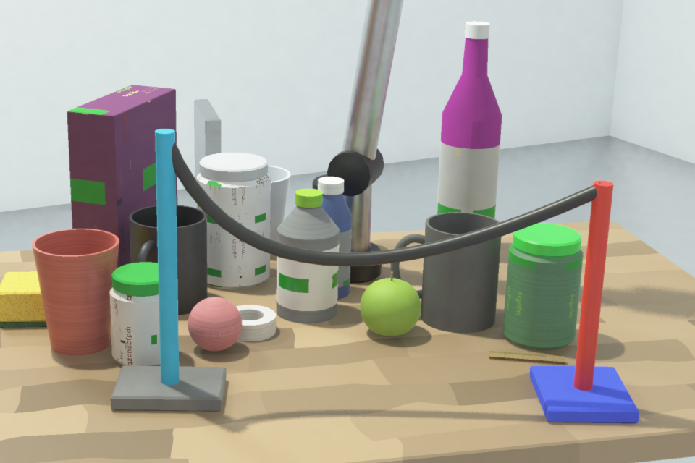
[request] Give me the depth of the spot at pixel (111, 126). A rough figure will do.
[reply] Around 4 ft.
[request] Of the spot at pixel (508, 116) and the bottle at (308, 281), which sits deeper in the scene?
[reply] The spot at pixel (508, 116).
[request] Which would the camera see as farther away: the spot at pixel (19, 307) or the spot at pixel (473, 203)?
[reply] The spot at pixel (473, 203).
